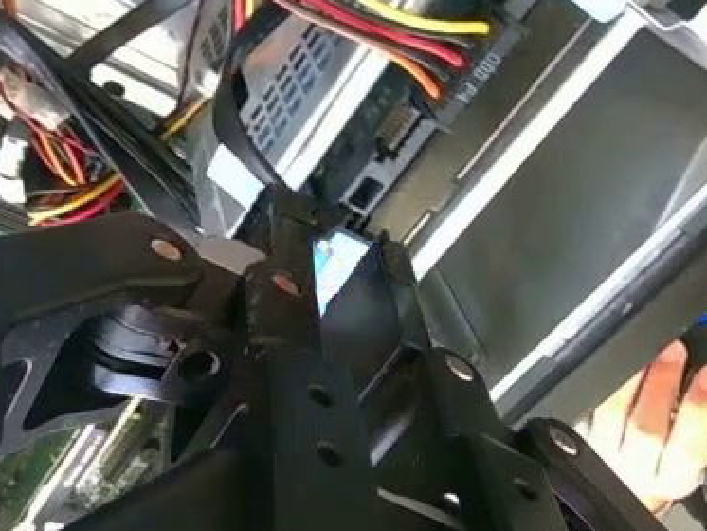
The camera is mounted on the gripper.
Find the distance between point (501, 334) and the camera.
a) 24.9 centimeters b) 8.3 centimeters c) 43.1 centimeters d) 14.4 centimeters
a
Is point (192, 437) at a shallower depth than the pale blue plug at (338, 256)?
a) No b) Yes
b
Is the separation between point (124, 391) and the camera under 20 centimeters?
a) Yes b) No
a
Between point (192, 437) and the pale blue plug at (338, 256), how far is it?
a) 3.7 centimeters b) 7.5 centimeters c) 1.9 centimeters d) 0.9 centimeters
b
